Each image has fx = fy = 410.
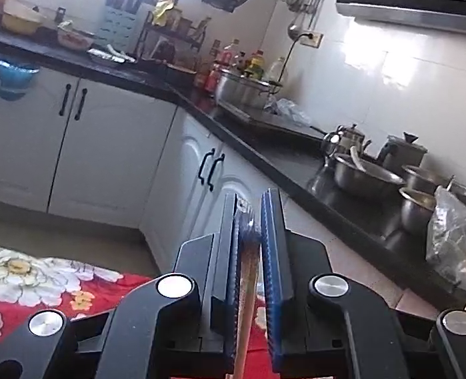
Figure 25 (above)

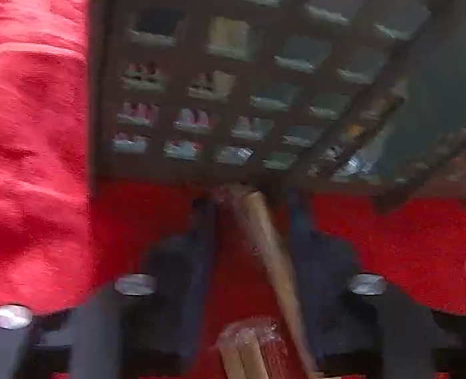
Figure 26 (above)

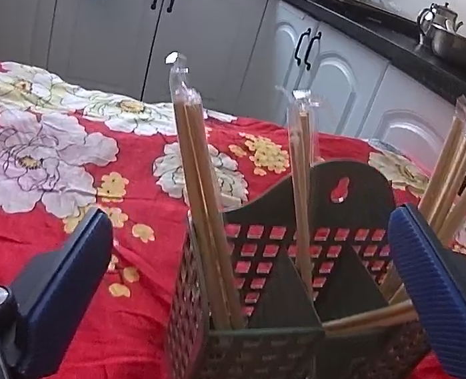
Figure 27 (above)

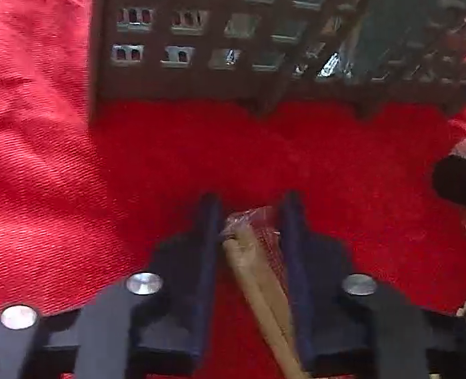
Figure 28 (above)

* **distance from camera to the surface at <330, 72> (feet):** 0.5
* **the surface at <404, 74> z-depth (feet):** 0.5
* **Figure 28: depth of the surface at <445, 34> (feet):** 0.4
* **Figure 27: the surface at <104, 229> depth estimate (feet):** 0.3
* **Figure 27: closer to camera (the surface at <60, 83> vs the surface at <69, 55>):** surface at <60, 83>
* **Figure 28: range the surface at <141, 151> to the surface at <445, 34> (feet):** 0.4
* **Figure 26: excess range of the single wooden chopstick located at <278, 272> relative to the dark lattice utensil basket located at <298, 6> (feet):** 0.2
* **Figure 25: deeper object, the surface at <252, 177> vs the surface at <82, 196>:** surface at <82, 196>
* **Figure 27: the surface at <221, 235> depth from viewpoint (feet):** 0.7
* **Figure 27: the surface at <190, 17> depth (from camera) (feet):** 4.9
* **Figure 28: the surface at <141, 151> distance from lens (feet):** 0.4
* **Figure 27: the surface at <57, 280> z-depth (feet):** 0.3
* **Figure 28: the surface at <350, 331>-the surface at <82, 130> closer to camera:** surface at <350, 331>
